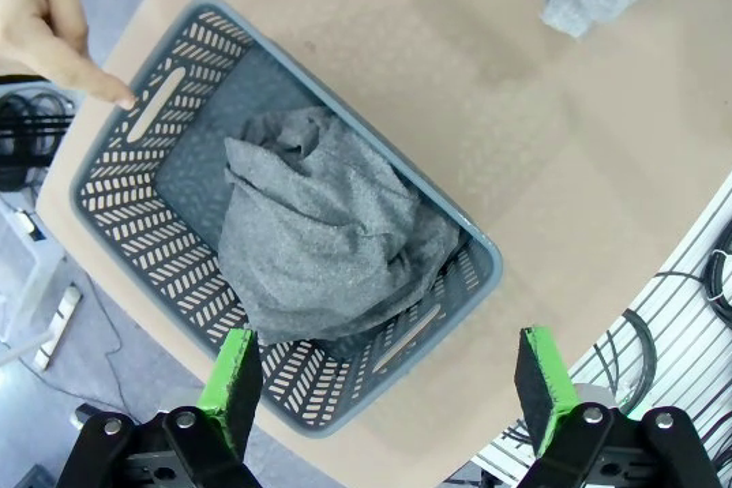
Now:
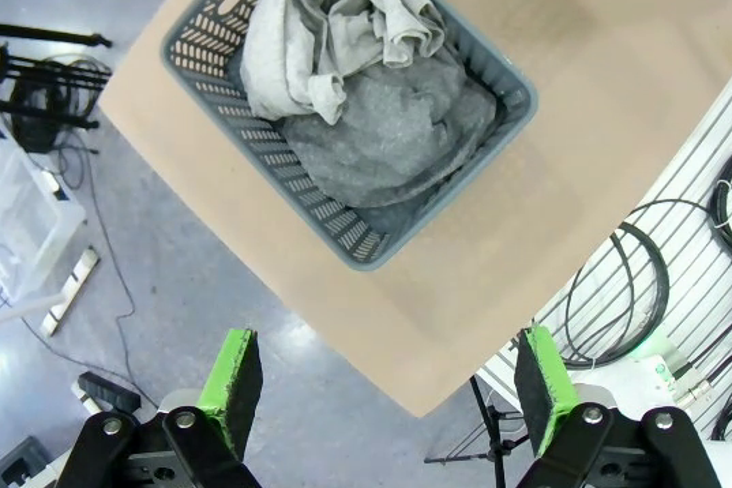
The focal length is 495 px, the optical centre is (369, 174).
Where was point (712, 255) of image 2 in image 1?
[704, 322]
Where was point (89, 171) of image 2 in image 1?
hidden
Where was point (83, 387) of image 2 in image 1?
[81, 419]
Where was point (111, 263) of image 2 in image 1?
[94, 299]
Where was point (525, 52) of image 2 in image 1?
[495, 155]
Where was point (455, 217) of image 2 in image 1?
hidden
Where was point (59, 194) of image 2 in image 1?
[35, 234]
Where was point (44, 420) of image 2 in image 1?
[47, 449]
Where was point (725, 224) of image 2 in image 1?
[719, 295]
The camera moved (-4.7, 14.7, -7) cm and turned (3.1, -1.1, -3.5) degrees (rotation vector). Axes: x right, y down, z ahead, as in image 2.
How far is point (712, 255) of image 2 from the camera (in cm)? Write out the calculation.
Same point in image 1: (704, 322)
Lens distortion: too large to triangulate
Depth ≈ 61.1 cm
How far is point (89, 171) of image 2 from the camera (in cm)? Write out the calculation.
Same point in image 1: hidden, so can't triangulate
Depth ≈ 160.3 cm
